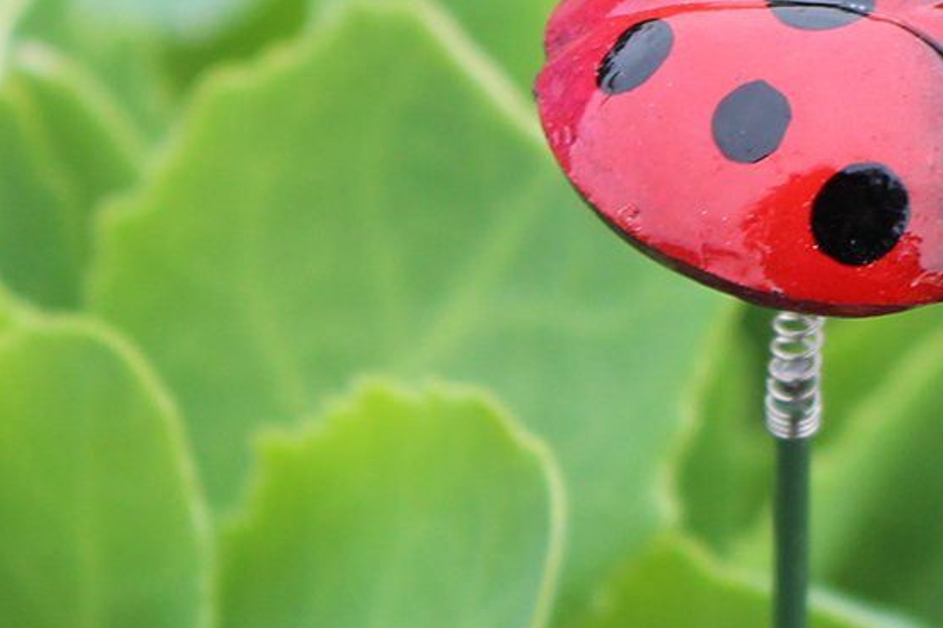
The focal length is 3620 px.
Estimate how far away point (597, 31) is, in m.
0.299
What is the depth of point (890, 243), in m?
0.281
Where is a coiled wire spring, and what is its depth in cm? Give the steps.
Pixel: (795, 374)
Edges: (790, 437), (797, 313)
Size in pixels = sqrt((797 - 790)^2 + (437 - 313)^2) = 124 px
Real size ≈ 1.0 cm
Distance = focal length * real size / size in pixels = 3620 * 1.0 / 124 = 29.2 cm
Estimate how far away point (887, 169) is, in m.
0.282
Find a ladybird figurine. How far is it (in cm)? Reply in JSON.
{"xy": [880, 120], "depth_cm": 28.5}
